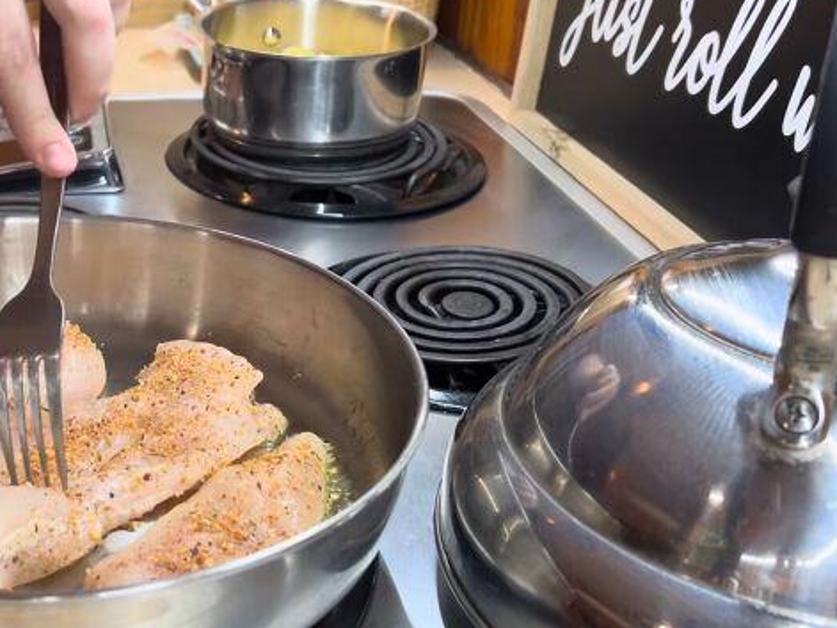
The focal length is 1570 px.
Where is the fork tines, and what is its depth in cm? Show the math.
Location: (29, 418)
Edges: (20, 356), (39, 484)
Size in the image = sqrt((39 - 20)**2 + (484 - 356)**2) = 129 px
Real size ~ 5.5 cm
Distance = focal length * real size / size in the image = 1570 * 5.5 / 129 = 66.9 cm
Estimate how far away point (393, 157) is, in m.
0.936
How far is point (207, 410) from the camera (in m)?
0.693
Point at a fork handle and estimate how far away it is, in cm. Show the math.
Location: (63, 116)
Edges: (45, 6), (48, 280)
Size in the image = sqrt((48 - 45)**2 + (280 - 6)**2) = 274 px
Real size ~ 11.3 cm
Distance = focal length * real size / size in the image = 1570 * 11.3 / 274 = 64.7 cm
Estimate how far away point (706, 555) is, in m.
0.513
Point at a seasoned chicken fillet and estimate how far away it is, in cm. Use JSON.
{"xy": [112, 466], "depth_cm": 66.9}
